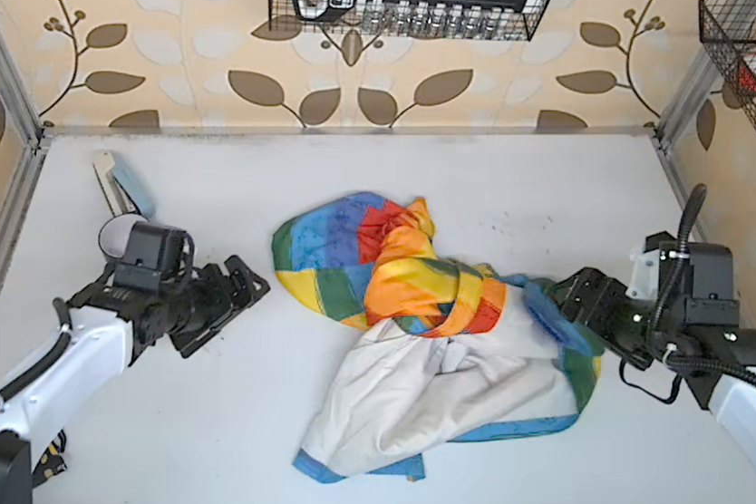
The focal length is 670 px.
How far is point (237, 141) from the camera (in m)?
1.219
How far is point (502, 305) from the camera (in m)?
0.902
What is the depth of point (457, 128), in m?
1.257
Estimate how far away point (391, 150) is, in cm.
124.4
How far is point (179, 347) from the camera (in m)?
0.808
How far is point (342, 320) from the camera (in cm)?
98.2
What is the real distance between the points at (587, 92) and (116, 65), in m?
0.839
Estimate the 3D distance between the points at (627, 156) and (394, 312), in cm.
60.7
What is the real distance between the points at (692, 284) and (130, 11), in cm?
86.8
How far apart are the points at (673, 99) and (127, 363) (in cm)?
106.5
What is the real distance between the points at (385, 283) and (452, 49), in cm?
45.2
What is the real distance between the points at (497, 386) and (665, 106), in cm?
66.5
